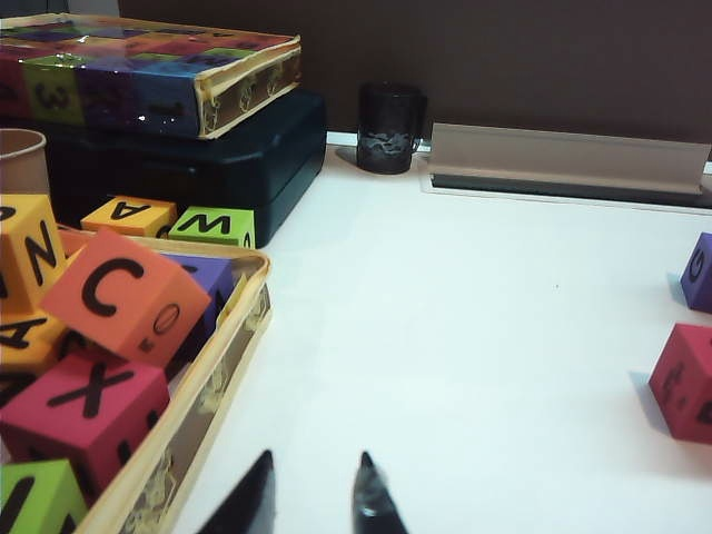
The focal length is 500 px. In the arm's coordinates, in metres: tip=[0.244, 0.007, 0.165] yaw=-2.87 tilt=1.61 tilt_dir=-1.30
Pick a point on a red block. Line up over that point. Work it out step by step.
Red block: pixel (681, 381)
Going straight down, the gripper lands: below the image
Error right in the image ≈ 0.199 m
Error up in the image ≈ 0.171 m
Image right, in the arm's axes = (cos(yaw), sin(yaw)) = (cos(-2.87), sin(-2.87)) = (-0.963, -0.268)
Image up, in the arm's axes = (-sin(yaw), cos(yaw)) = (0.268, -0.963)
Move = error right · image right + error up · image up = 0.199 · (-0.963, -0.268) + 0.171 · (0.268, -0.963) = (-0.146, -0.218) m
Target = tip + move = (0.244, 0.007) + (-0.146, -0.218) = (0.098, -0.211) m
Length of the move = √((-0.146)² + (-0.218)²) = 0.262 m
Lined up before moving (within 0.02 m)? 0.262 ≥ 0.02, so no
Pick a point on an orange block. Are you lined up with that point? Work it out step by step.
Orange block: pixel (127, 297)
Going straight down, the gripper lands: below the image
Error right in the image ≈ -0.105 m
Error up in the image ≈ 0.144 m
Image right, in the arm's axes = (cos(yaw), sin(yaw)) = (cos(-2.87), sin(-2.87)) = (-0.963, -0.268)
Image up, in the arm's axes = (-sin(yaw), cos(yaw)) = (0.268, -0.963)
Move = error right · image right + error up · image up = -0.105 · (-0.963, -0.268) + 0.144 · (0.268, -0.963) = (0.140, -0.111) m
Target = tip + move = (0.244, 0.007) + (0.140, -0.111) = (0.384, -0.104) m
Length of the move = √(0.140² + (-0.111)²) = 0.179 m
Lined up (within 0.02 m)? 0.179 ≥ 0.02, so no
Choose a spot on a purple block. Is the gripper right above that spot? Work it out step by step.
Purple block: pixel (695, 280)
Going straight down, the gripper lands: below the image
Error right in the image ≈ 0.288 m
Error up in the image ≈ 0.306 m
Image right, in the arm's axes = (cos(yaw), sin(yaw)) = (cos(-2.87), sin(-2.87)) = (-0.963, -0.268)
Image up, in the arm's axes = (-sin(yaw), cos(yaw)) = (0.268, -0.963)
Move = error right · image right + error up · image up = 0.288 · (-0.963, -0.268) + 0.306 · (0.268, -0.963) = (-0.195, -0.372) m
Target = tip + move = (0.244, 0.007) + (-0.195, -0.372) = (0.049, -0.365) m
Length of the move = √((-0.195)² + (-0.372)²) = 0.420 m
Lined up (within 0.02 m)? 0.420 ≥ 0.02, so no
